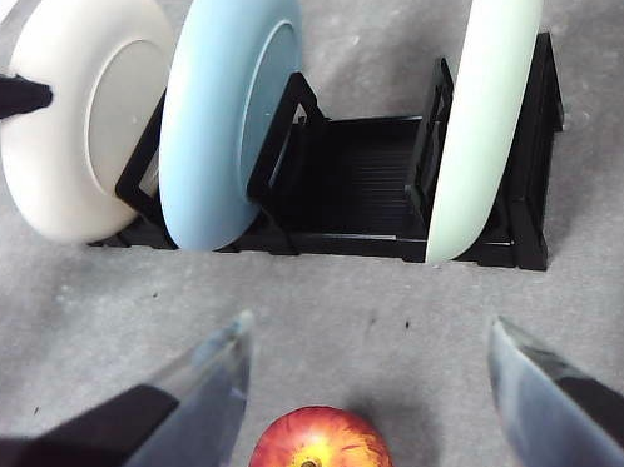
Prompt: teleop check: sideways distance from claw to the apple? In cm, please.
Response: Left by 2.7 cm

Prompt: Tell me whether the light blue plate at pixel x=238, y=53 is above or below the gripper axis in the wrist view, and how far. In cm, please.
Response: Up by 4.9 cm

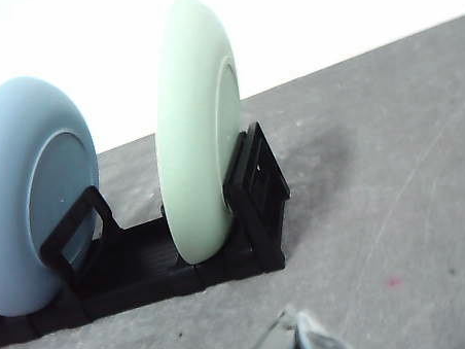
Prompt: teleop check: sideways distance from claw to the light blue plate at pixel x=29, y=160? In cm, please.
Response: Left by 19.5 cm

